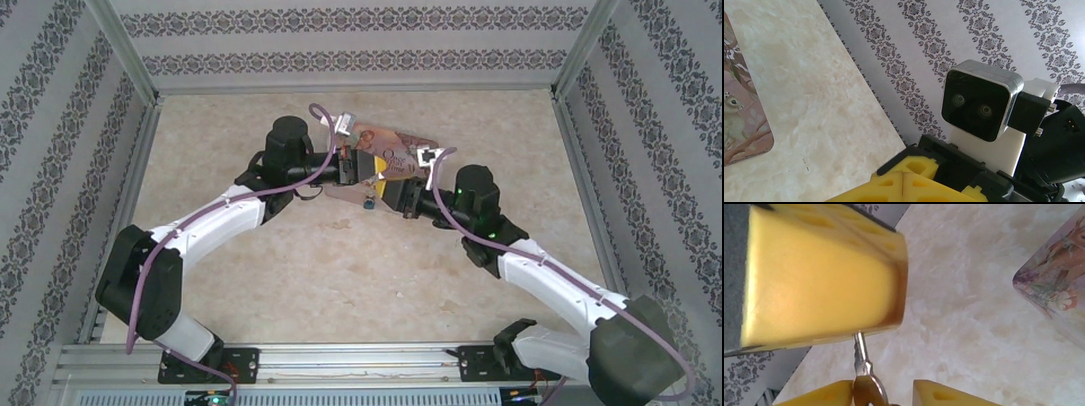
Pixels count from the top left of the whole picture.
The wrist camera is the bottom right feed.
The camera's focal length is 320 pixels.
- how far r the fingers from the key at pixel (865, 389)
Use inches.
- Around 0.3 inches to the key at pixel (865, 389).
